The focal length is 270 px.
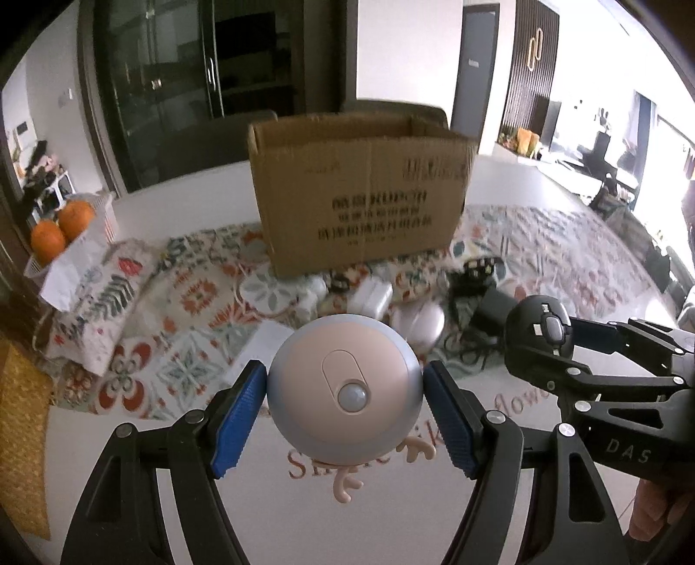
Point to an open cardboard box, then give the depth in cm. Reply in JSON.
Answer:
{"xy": [361, 196], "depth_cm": 24.1}

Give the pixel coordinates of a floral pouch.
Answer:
(100, 296)

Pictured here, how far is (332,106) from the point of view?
131.6cm

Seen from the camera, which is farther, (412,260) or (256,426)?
(412,260)

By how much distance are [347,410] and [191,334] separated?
0.23 meters

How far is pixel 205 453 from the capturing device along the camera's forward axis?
2.46 inches

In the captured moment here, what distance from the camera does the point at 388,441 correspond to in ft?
0.32

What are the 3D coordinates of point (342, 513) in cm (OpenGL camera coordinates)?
(-0.1, -16.4, -15.2)

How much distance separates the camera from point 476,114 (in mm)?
2504

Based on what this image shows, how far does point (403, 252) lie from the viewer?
1.054 ft

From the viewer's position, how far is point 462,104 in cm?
268.0

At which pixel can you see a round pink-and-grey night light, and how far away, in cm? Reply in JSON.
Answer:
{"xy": [343, 389], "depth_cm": 9.9}

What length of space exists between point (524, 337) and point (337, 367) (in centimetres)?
10.6

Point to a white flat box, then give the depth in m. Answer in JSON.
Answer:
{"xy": [267, 343], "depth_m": 0.231}

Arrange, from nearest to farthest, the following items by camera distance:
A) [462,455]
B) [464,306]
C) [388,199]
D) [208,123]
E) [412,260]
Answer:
[462,455] < [388,199] < [464,306] < [412,260] < [208,123]

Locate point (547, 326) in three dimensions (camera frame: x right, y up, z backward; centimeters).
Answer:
(11.9, -1.8, -12.3)

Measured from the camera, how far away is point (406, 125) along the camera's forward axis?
1.071ft

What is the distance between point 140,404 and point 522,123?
3.35 meters

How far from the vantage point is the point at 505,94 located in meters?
1.70

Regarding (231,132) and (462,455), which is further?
(231,132)

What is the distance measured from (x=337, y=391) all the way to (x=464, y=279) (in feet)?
0.76
